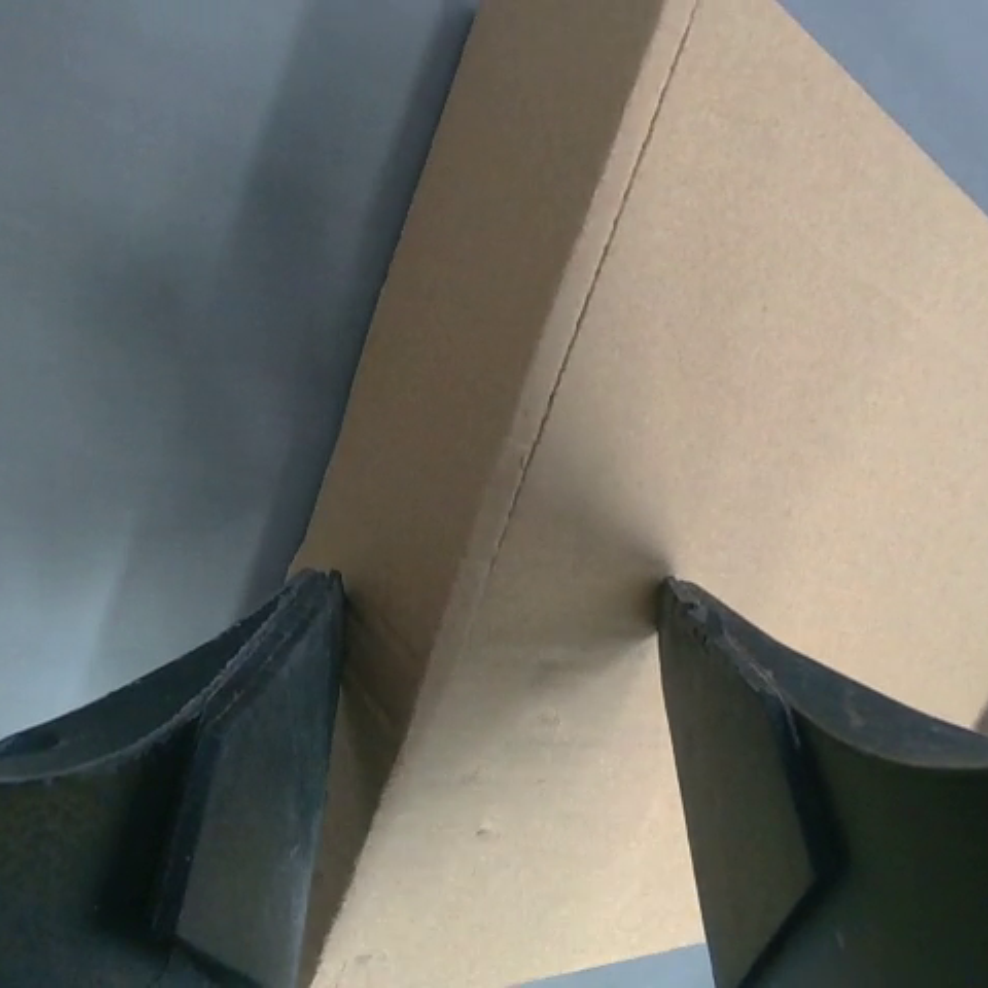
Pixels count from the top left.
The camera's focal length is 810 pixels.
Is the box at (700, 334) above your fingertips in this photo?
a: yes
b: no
a: yes
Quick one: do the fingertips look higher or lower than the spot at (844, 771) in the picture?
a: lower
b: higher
b: higher
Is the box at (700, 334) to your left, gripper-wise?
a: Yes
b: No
b: No
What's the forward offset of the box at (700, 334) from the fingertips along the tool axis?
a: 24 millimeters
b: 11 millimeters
a: 24 millimeters
